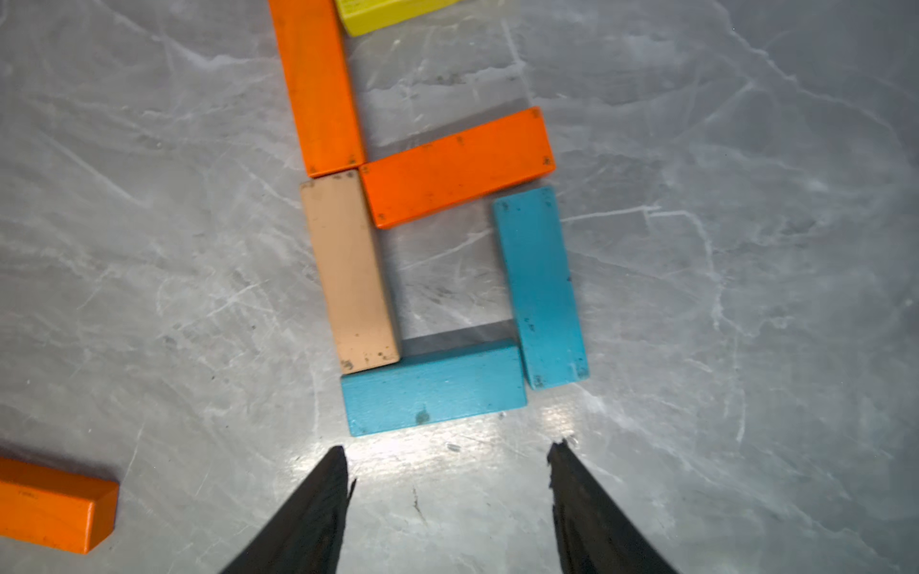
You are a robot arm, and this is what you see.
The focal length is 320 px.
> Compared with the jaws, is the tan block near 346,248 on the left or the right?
left
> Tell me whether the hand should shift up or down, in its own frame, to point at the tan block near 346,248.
up
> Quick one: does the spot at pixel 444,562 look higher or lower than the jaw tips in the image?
lower
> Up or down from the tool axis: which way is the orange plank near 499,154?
up
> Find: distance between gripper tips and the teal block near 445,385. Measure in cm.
about 6.4 centimeters
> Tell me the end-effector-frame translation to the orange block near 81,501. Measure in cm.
left by 19.3 centimeters, down by 8.3 centimeters and forward by 3.8 centimeters
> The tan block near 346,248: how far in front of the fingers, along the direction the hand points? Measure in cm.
about 8.3 centimeters
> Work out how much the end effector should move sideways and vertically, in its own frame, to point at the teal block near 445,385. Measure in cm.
left by 0.3 centimeters and down by 2.6 centimeters
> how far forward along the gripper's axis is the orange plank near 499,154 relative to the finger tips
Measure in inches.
about 3.9 inches
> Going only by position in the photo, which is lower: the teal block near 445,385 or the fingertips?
the fingertips
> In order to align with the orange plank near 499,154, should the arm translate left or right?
right
